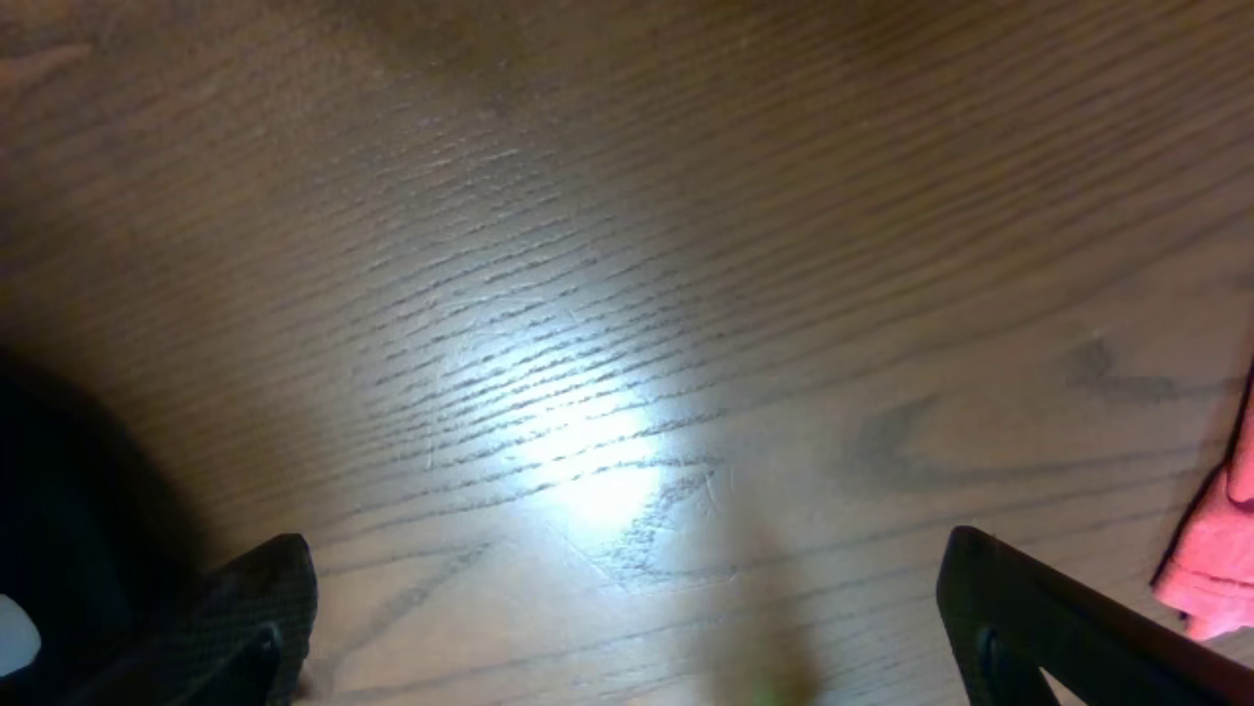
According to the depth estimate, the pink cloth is 24.0 cm from the camera.
